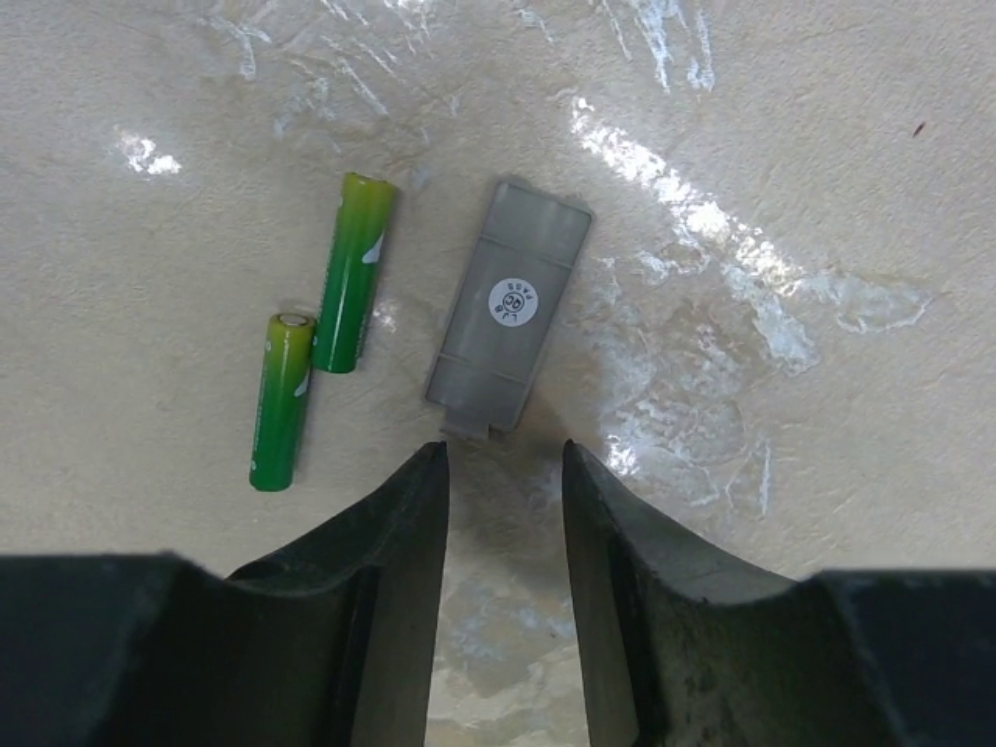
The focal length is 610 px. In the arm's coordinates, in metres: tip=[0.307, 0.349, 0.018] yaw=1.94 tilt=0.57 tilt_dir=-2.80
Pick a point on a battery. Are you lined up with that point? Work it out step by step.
Battery: at (368, 198)
Spot straight below the gripper: (504, 449)
Gap right in the picture ~ -0.027 m
Gap up in the picture ~ 0.061 m
Picture right, in the arm's axes = (cos(yaw), sin(yaw)) = (cos(1.94), sin(1.94)) = (-0.361, 0.933)
Picture up, in the arm's axes = (-sin(yaw), cos(yaw)) = (-0.933, -0.361)
Move = gap right * picture right + gap up * picture up = -0.027 * (-0.361, 0.933) + 0.061 * (-0.933, -0.361) = (-0.047, -0.047) m
Target = tip + move = (0.307, 0.349) + (-0.047, -0.047) = (0.260, 0.302) m
Length of the move = sqrt((-0.047)**2 + (-0.047)**2) = 0.066 m
Lined up (within 0.02 m)? 0.066 >= 0.02, so no
